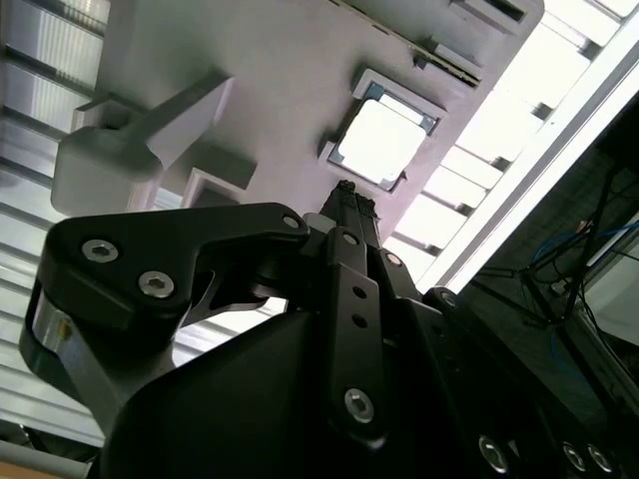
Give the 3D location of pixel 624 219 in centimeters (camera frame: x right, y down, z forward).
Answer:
(92.7, -5.6, 118.3)

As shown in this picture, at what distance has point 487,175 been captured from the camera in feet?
0.89

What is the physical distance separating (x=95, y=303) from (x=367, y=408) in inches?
1.95

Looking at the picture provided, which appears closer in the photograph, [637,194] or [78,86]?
[78,86]

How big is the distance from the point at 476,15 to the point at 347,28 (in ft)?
0.23

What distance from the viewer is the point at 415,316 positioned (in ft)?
0.31

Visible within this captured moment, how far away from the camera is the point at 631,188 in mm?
1130

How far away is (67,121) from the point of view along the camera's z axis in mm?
263

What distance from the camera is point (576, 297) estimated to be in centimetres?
105.0

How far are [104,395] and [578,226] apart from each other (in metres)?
1.43

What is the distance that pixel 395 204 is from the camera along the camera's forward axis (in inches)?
11.05

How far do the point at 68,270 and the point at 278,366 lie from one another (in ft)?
0.13

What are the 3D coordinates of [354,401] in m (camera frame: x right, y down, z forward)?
(0.006, 0.027, 0.064)

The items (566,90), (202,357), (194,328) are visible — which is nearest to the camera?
(202,357)

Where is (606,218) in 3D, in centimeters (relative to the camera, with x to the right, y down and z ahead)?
(87.3, -5.9, 118.4)

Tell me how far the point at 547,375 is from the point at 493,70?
5.560 ft

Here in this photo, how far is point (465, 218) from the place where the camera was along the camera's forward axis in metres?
0.29

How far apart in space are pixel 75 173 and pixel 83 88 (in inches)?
6.55

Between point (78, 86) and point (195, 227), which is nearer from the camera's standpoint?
point (195, 227)

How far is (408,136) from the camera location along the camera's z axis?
238 mm

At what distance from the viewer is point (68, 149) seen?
12.0 cm

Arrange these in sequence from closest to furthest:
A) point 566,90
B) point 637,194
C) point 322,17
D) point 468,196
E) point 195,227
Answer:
point 195,227, point 322,17, point 566,90, point 468,196, point 637,194

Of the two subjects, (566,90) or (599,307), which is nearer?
(566,90)
